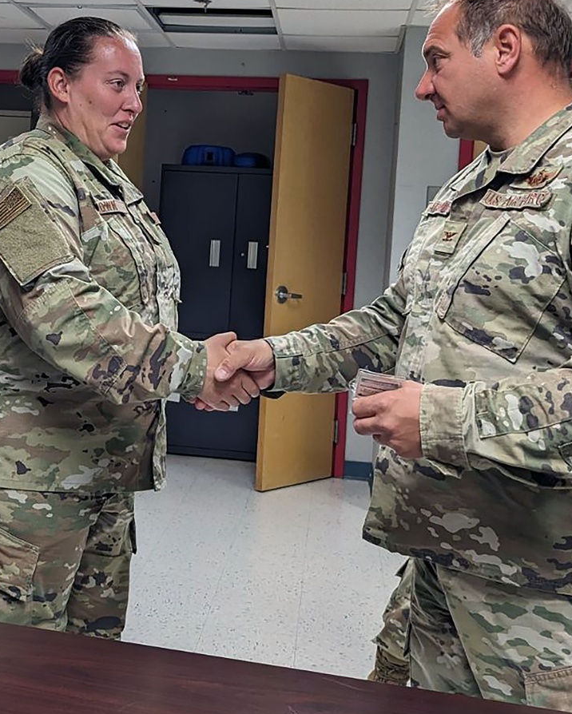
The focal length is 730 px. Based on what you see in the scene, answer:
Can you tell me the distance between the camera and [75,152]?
1517 mm

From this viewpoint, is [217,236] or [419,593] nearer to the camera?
[419,593]

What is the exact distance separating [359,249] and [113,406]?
3.02 m

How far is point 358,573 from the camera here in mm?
3016

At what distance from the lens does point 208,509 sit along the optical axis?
12.3 feet

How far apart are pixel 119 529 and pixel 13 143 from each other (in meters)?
0.85

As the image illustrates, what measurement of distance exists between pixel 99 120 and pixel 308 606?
1.87 metres

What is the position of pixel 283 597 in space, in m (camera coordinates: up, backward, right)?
(-0.90, -2.74, -0.01)

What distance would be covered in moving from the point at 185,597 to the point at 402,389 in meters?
1.95

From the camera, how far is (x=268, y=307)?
4014 mm

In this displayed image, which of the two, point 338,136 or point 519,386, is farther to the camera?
point 338,136

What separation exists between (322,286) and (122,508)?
277cm

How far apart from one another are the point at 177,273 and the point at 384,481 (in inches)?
32.3

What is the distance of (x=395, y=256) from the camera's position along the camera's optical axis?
3.82 metres

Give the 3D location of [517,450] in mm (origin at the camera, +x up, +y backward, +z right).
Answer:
(-122, -945, 303)

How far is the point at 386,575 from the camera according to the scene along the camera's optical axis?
3006 millimetres

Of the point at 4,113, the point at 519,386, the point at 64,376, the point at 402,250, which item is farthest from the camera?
the point at 4,113

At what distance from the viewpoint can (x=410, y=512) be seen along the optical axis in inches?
46.1

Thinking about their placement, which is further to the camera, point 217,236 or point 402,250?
point 217,236

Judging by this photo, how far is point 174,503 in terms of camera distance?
3796 millimetres

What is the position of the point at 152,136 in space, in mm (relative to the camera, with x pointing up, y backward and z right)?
(1553, -5154, -941)

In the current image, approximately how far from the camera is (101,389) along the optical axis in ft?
4.29

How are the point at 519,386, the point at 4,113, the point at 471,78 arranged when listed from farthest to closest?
the point at 4,113 > the point at 471,78 > the point at 519,386
